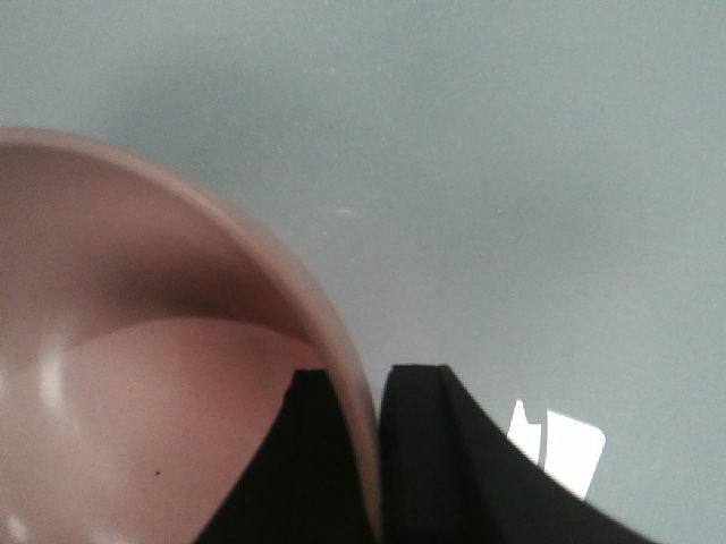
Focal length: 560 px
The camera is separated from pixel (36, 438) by six inches.
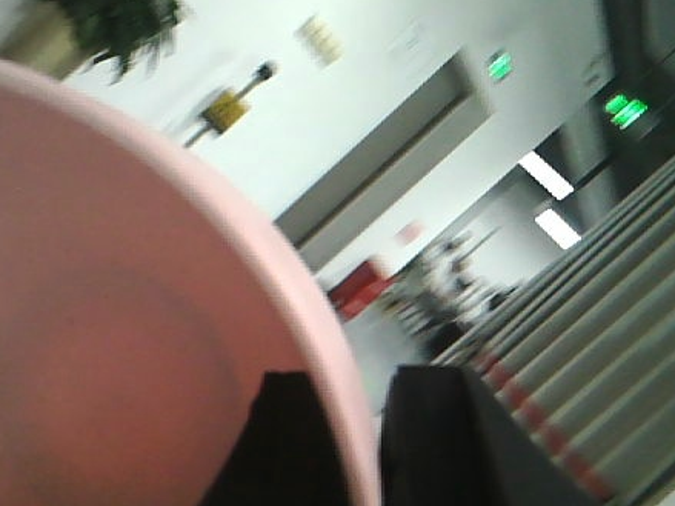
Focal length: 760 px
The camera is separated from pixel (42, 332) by six inches.
